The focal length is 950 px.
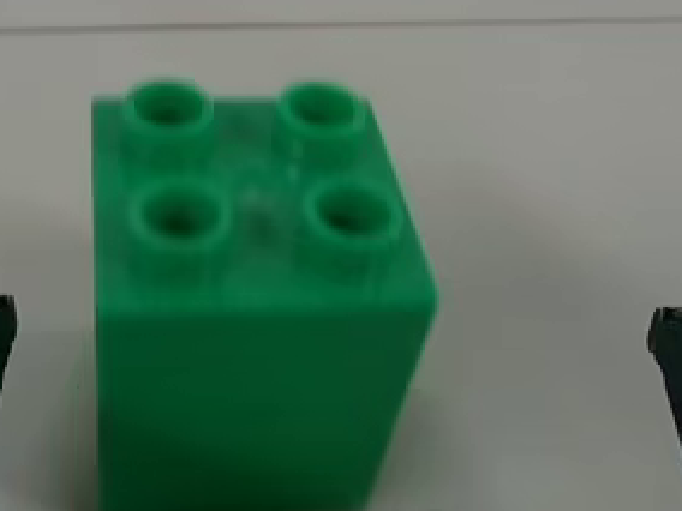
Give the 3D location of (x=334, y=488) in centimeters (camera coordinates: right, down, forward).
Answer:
(-0.1, 2.7, 11.1)

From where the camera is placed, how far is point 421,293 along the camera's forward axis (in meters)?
0.091

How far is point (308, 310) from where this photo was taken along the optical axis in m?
0.088

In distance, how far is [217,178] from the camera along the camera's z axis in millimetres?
99

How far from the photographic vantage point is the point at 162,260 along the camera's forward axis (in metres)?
0.088

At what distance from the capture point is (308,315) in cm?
8.9

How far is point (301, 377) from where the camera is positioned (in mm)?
95

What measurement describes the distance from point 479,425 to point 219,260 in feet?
0.153

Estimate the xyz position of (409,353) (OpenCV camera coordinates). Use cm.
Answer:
(0.7, 1.0, 9.5)

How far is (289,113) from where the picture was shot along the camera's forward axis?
0.325 ft

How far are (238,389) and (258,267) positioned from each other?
0.044 feet

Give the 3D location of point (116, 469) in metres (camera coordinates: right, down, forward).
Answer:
(-0.024, 0.023, 0.100)

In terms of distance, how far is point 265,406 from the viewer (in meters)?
0.098

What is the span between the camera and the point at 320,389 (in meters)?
0.097
